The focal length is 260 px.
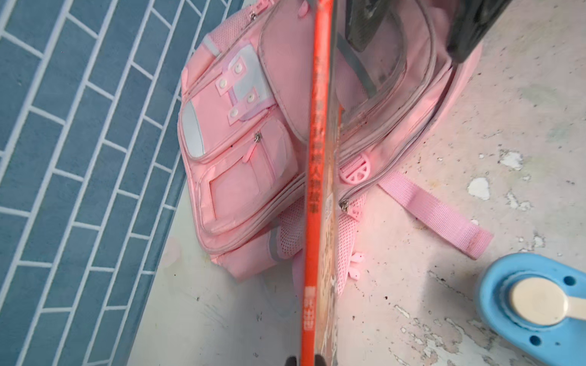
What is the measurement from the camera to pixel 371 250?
0.275 meters

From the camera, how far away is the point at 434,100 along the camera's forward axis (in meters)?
0.240

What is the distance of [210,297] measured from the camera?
0.378 meters

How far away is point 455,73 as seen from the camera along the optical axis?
0.239 meters

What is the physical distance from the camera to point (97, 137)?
1.347 ft

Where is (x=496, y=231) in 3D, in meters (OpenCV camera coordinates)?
(0.187, 0.042, 0.222)

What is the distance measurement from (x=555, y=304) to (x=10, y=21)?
0.572m

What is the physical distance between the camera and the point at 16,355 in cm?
34.1

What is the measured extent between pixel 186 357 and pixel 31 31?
446mm

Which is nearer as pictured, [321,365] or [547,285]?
[321,365]

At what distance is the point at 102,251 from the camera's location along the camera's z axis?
0.420 metres

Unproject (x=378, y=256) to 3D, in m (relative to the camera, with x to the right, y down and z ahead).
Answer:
(0.094, 0.077, 0.269)

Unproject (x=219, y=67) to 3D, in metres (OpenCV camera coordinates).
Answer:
(-0.119, -0.171, 0.450)

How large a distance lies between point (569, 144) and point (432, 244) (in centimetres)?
13.7

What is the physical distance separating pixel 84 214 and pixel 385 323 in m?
0.451

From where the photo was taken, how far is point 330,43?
76 mm

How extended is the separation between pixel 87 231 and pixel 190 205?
151 millimetres

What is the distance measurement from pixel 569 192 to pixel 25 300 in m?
0.634

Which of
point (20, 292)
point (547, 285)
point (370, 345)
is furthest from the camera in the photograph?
point (20, 292)

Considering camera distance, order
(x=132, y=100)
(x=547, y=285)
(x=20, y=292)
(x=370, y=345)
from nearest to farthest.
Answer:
(x=547, y=285) < (x=370, y=345) < (x=20, y=292) < (x=132, y=100)

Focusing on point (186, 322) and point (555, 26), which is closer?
point (555, 26)

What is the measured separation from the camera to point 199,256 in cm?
41.7

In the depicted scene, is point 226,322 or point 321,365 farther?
point 226,322
